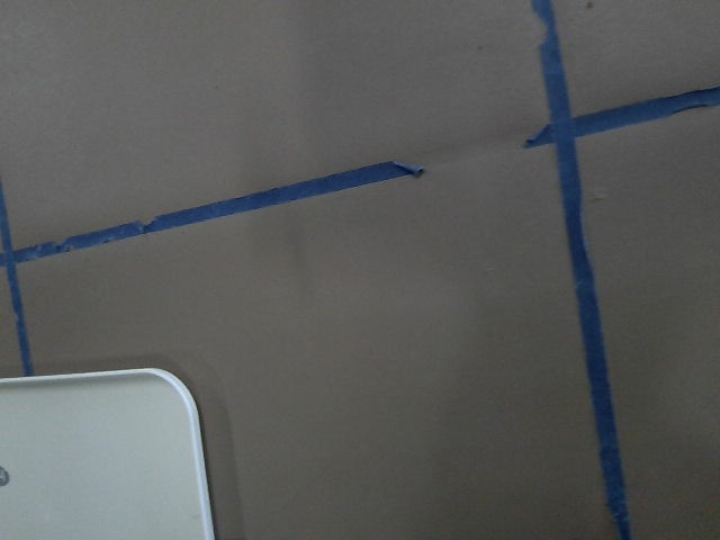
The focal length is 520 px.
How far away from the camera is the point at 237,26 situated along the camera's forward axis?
0.322 meters

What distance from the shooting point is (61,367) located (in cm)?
38.6

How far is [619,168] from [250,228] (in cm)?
21.1

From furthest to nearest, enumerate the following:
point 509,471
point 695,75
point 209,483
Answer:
point 209,483 → point 509,471 → point 695,75

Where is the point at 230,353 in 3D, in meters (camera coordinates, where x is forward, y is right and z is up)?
(0.337, -0.085, -0.055)

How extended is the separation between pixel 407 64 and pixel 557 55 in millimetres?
78

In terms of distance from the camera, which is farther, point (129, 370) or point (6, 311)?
point (6, 311)

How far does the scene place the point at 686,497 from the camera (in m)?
0.257

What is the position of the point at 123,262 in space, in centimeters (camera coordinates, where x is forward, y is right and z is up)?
(36.2, -16.6, 0.4)

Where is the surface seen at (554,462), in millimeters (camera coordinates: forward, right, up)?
(277, 102, -104)

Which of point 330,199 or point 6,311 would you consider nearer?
point 330,199

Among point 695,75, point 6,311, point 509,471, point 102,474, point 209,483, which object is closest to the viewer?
point 695,75

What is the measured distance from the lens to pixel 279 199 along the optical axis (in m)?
0.320

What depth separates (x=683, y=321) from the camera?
25.3 cm

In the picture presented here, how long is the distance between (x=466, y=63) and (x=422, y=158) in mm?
54

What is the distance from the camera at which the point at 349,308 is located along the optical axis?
0.309 m

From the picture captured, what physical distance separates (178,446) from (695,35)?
379 millimetres

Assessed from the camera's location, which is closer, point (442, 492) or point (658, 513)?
point (658, 513)

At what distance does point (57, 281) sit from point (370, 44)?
28.0 centimetres

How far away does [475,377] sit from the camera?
287 millimetres

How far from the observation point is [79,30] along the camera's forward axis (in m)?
0.363

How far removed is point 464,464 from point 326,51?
0.250 m

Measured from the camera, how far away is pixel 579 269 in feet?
0.876
